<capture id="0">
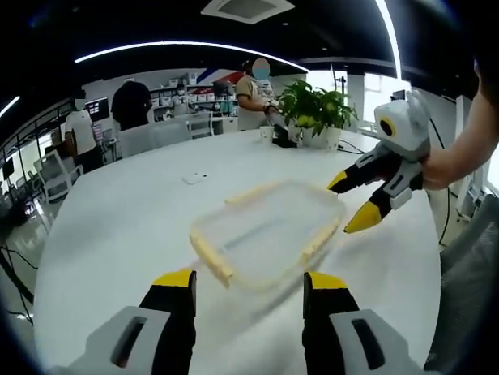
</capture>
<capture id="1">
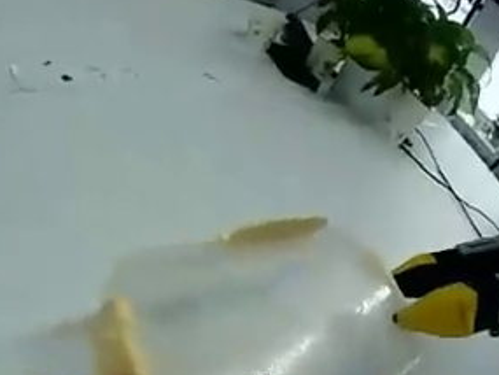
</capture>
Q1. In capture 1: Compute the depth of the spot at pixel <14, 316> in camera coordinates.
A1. Roughly 15.7cm from the viewpoint.

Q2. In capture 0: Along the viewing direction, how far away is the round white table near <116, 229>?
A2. It's 25.3cm away.

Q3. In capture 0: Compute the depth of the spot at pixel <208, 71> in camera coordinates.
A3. Looks like 501.6cm.

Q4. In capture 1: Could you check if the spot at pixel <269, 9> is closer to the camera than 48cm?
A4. Nope.

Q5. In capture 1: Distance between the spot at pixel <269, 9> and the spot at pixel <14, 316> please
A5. The distance is about 120.8cm.

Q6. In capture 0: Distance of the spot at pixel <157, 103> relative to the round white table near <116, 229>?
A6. Around 565.5cm, point to point.

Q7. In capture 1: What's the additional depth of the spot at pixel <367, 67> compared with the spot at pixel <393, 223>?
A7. 15.3cm, approximately.

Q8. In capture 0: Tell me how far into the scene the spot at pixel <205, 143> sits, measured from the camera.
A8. Depth: 86.2cm.

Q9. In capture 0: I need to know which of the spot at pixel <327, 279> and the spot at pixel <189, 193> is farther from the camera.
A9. The spot at pixel <189, 193>.

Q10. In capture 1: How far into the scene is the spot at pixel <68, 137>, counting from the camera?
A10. 27.1cm, roughly.

